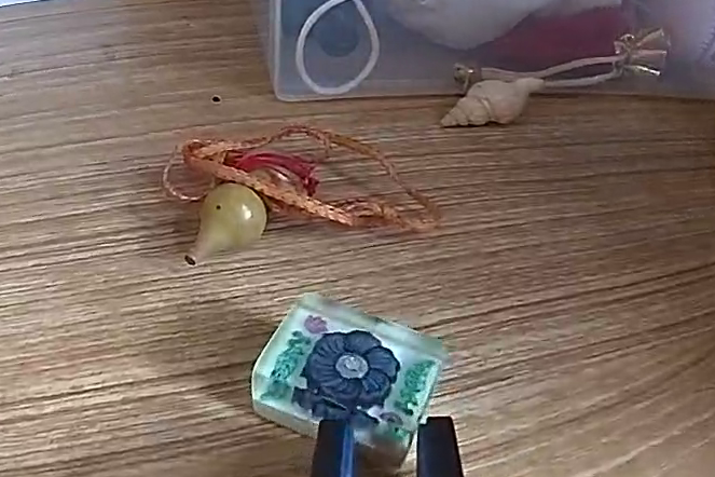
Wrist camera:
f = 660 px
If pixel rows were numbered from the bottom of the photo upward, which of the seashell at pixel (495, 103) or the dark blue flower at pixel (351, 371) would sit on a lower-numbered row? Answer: the dark blue flower
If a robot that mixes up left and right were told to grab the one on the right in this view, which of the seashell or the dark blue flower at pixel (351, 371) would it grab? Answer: the dark blue flower
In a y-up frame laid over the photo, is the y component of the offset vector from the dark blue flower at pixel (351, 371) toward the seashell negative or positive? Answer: positive
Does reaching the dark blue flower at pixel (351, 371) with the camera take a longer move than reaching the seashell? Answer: no
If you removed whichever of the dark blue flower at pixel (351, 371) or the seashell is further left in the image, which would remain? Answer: the seashell
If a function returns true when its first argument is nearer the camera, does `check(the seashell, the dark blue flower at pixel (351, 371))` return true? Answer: no
